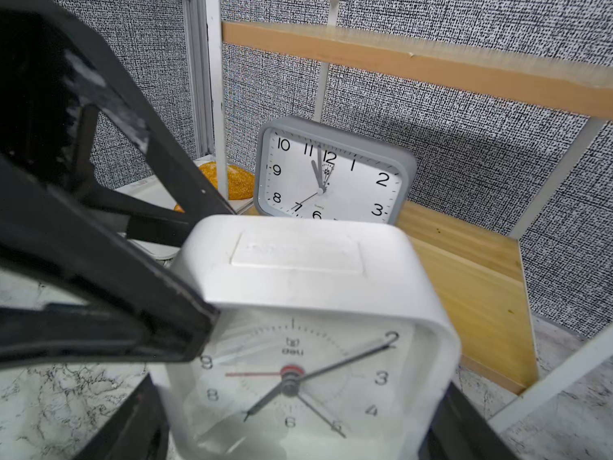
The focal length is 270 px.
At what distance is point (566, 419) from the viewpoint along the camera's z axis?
364 mm

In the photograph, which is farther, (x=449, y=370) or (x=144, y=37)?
(x=144, y=37)

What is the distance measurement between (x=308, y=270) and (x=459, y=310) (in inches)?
9.12

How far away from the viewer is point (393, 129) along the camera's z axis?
1.774 ft

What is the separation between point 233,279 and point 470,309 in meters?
0.255

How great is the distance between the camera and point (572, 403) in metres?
0.382

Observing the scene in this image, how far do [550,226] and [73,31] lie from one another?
2.007 feet

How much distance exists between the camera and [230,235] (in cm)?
8.2

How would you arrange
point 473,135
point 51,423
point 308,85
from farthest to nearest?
point 308,85
point 473,135
point 51,423

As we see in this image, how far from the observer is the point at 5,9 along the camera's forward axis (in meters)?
0.056

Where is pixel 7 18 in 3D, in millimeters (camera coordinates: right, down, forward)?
(-68, -45, 57)

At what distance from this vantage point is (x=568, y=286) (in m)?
0.488

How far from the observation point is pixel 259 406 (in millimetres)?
85

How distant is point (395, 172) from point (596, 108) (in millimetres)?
119

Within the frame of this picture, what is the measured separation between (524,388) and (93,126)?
0.292 m

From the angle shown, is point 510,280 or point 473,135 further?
point 473,135

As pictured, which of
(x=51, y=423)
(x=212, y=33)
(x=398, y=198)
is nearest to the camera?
(x=212, y=33)

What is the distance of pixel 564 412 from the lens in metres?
0.371

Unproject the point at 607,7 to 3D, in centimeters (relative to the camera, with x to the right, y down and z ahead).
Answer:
(36.2, -25.0, 35.1)

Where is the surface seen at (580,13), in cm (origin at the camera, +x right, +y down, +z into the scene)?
(34.3, -25.3, 36.3)

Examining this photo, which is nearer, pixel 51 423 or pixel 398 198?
pixel 398 198

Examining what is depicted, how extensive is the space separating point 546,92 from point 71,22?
0.590ft

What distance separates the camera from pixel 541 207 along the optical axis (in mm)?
323
